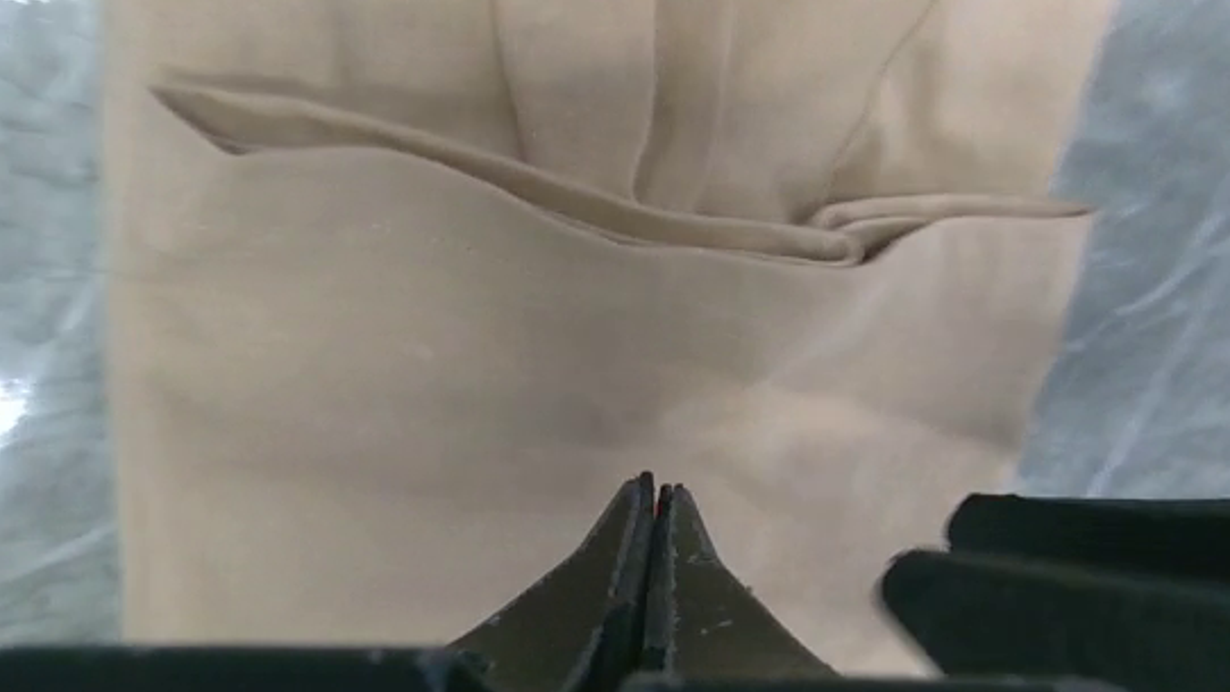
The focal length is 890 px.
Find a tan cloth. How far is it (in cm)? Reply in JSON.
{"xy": [545, 175], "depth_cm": 16.9}
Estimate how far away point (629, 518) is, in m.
0.125
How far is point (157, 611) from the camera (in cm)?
17.3
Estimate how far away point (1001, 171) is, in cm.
22.0
